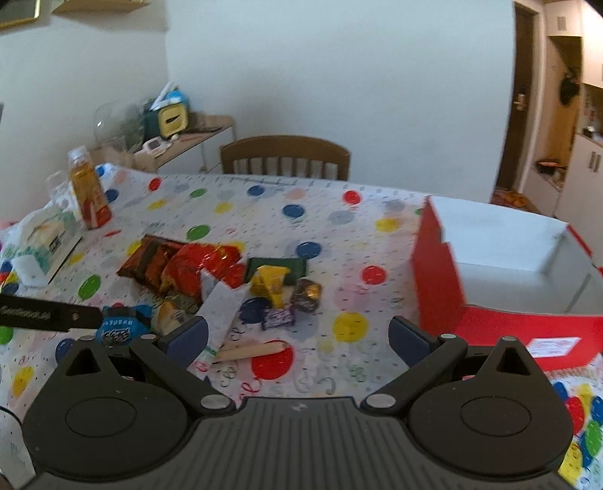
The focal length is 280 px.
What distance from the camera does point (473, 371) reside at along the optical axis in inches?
2.97

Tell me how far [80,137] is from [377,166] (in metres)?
1.200

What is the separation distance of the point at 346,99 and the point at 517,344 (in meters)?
1.188

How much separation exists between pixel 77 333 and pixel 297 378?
29.6cm

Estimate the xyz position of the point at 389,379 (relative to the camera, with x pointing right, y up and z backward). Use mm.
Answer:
(89, -125, -247)

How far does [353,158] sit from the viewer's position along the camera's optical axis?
3.911 ft

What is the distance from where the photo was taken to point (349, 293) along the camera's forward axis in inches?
13.72

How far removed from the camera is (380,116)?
1.054 meters

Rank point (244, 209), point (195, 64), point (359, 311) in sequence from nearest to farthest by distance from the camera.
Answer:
point (359, 311) < point (244, 209) < point (195, 64)

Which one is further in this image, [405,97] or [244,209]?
[405,97]

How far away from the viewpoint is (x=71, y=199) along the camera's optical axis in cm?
46.9

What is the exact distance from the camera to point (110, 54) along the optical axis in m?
0.695

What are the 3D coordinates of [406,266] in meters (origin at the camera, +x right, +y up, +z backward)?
(0.155, -0.020, -0.387)

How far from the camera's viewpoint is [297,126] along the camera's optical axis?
1.160 m

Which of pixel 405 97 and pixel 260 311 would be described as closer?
pixel 260 311

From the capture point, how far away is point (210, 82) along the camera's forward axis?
1091 mm

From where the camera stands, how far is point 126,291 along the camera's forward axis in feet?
1.148

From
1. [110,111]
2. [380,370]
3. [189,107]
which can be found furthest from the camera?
[189,107]

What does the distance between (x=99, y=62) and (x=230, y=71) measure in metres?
0.588

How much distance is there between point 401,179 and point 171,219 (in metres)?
1.028

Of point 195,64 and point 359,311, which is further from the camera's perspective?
point 195,64

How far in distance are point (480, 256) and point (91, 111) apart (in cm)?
117.6

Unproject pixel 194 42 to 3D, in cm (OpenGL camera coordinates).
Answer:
(-48.3, 97.2, -97.6)
